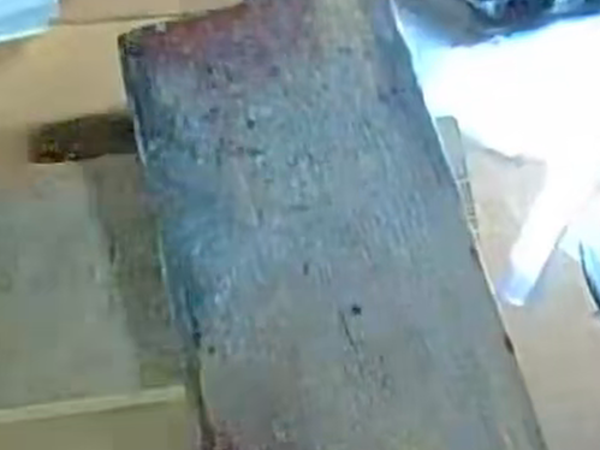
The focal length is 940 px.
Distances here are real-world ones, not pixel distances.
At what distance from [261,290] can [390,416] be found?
0.104m

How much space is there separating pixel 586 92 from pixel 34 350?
39.6 centimetres

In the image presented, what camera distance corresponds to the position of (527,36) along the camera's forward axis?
0.655 metres

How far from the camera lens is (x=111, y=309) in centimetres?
59.1

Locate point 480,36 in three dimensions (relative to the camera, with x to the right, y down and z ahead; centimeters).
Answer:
(13.0, -13.5, 65.7)

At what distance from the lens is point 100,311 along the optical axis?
1.937 feet

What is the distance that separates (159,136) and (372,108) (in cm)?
13.1

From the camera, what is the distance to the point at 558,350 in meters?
0.554

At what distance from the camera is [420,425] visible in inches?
19.89

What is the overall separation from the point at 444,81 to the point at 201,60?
0.167 meters

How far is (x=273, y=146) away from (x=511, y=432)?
0.222 m

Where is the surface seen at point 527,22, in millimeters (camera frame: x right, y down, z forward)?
(164, -146, 656)

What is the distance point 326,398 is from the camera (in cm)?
51.5

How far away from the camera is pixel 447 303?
0.532 m

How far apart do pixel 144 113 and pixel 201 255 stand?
0.103 meters

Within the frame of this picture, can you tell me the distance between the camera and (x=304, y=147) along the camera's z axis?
57.9 centimetres

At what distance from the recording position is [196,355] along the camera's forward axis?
1.743 ft

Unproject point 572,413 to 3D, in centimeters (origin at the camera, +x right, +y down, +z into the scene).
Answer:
(15.8, 10.9, 52.9)
